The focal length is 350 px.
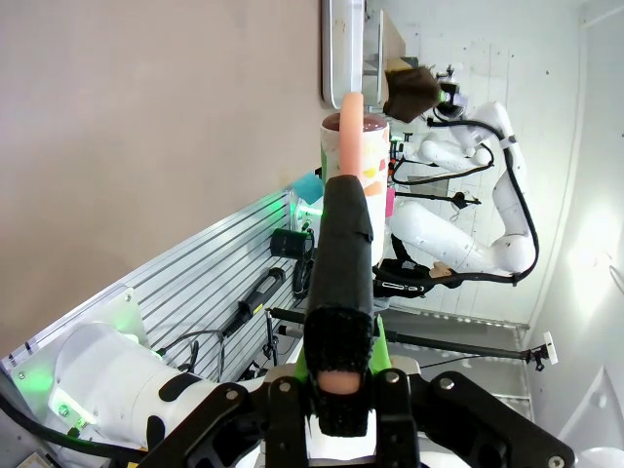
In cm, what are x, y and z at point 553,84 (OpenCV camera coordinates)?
(255.2, -182.5, 292.8)

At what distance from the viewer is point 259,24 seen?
1.458ft

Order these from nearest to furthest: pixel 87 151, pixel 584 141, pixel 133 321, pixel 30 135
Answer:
pixel 30 135, pixel 87 151, pixel 133 321, pixel 584 141

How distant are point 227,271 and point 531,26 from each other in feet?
13.314

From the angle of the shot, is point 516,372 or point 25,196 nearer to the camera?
point 25,196

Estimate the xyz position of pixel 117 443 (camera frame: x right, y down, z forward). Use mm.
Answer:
(-251, 238, 343)

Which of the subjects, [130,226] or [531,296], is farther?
[531,296]

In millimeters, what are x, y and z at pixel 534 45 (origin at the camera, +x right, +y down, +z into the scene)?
(2340, -2239, 2838)

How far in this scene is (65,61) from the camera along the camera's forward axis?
19.6 centimetres

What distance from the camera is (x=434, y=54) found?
3.319 m

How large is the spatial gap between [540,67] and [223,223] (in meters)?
3.925

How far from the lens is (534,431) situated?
7.4 cm

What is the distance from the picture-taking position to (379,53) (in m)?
1.816

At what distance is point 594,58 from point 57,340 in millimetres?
4385

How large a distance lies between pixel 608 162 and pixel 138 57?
3.628 meters

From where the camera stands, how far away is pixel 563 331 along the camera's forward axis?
3.069 metres

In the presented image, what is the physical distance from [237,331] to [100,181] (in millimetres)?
626

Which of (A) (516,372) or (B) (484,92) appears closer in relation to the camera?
(B) (484,92)

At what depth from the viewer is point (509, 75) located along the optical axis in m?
3.105

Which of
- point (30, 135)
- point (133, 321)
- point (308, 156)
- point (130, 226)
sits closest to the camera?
point (30, 135)

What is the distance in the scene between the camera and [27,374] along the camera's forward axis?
1.028 ft

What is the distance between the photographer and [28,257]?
0.673 ft

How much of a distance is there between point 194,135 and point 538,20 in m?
4.167
